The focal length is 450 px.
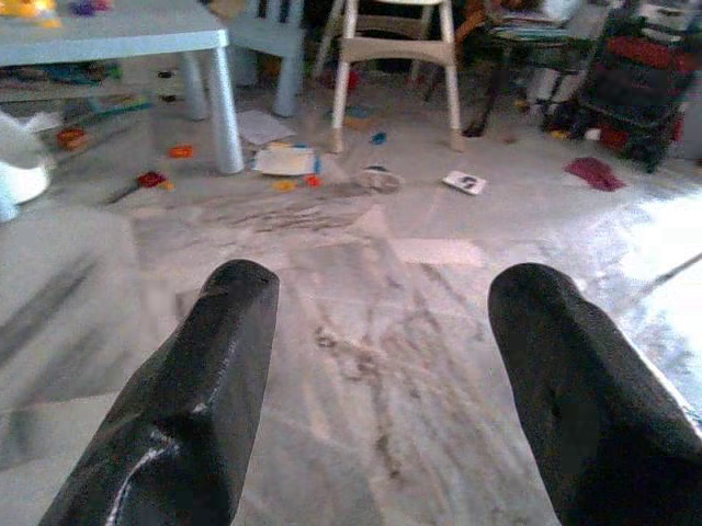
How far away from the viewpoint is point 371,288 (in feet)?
3.869

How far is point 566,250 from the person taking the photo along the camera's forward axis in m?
1.414

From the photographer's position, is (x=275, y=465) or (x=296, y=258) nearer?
(x=275, y=465)

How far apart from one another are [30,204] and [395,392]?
3.791ft

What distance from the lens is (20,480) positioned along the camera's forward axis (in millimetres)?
772

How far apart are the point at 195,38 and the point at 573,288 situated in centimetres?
135.7

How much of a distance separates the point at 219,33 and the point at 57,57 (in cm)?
40.0

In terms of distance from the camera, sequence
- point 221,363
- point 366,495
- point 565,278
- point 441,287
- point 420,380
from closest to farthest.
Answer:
point 221,363
point 565,278
point 366,495
point 420,380
point 441,287

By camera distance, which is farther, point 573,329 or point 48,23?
point 48,23

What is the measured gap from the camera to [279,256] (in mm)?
1227

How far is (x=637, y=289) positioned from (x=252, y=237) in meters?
1.130

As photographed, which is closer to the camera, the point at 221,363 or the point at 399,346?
the point at 221,363

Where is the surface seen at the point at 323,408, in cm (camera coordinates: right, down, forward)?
(-7.0, 29.8, 91.4)

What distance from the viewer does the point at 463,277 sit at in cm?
125.5

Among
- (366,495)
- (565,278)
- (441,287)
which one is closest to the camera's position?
(565,278)

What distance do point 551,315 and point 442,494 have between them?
2.814 feet

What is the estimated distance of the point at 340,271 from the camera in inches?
47.69

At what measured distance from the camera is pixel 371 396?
94.5 centimetres

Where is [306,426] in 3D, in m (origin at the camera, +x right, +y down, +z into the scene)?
(-0.100, 0.325, 0.882)

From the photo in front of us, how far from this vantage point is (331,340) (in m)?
1.038

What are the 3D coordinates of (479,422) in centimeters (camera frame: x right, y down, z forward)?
(25.5, 33.4, 93.3)

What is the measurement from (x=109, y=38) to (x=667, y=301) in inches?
65.30

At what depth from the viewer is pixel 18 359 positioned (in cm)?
91.4
